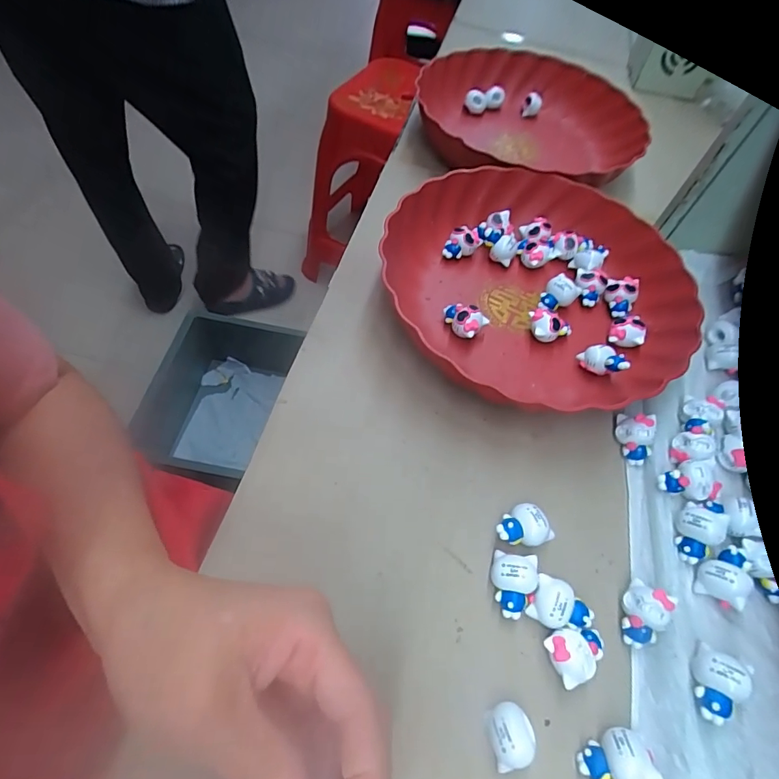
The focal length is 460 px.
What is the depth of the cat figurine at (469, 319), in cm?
36.7
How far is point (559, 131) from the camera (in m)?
0.474
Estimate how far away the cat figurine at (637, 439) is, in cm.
32.6
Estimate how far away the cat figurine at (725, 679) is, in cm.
24.1
